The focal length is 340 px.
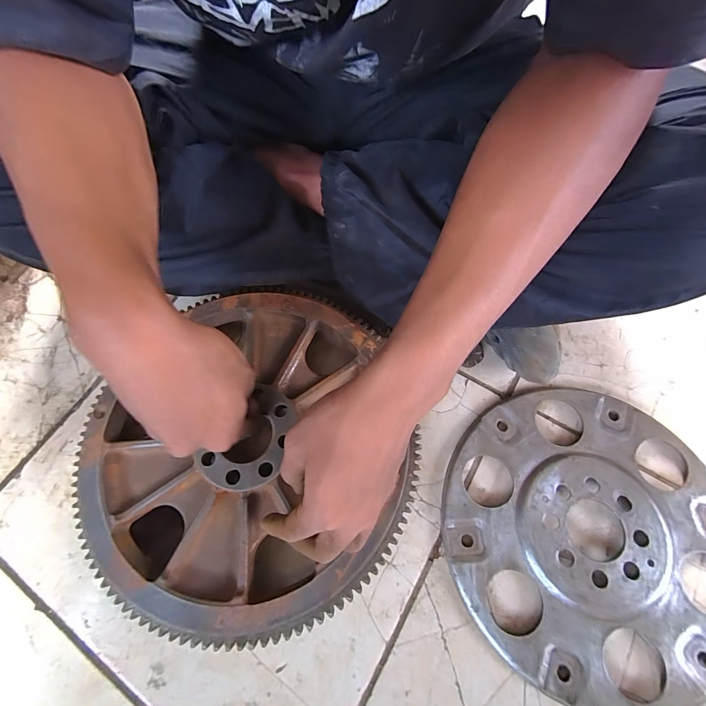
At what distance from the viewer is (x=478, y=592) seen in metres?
0.294

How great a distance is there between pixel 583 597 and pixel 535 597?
37mm

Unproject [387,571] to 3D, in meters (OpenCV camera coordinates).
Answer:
(0.032, 0.202, 0.311)

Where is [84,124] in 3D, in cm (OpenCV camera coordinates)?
(-16.7, -14.2, 20.9)

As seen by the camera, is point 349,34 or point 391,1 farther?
point 349,34

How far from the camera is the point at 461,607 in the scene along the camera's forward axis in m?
0.296

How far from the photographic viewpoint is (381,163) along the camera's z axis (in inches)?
12.77

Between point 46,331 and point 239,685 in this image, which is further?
point 46,331

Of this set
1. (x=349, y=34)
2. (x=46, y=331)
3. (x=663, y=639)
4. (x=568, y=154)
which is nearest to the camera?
(x=568, y=154)

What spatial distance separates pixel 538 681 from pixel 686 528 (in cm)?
19.2

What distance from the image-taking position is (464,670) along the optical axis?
0.918 ft

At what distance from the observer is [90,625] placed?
0.985 feet

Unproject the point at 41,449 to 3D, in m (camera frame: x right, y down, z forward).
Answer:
(-0.335, 0.104, 0.362)

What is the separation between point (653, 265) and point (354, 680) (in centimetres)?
39.2

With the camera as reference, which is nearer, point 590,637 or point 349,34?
point 349,34

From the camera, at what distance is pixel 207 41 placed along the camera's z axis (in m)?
0.323

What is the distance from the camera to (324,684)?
28.0 centimetres

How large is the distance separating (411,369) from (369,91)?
0.341 metres

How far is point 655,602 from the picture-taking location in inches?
11.22

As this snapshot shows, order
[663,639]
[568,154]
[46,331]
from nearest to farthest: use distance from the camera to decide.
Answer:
[568,154] < [663,639] < [46,331]

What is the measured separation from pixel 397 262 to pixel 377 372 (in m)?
0.157

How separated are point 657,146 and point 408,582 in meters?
0.383

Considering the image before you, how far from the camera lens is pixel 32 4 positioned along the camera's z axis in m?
0.182
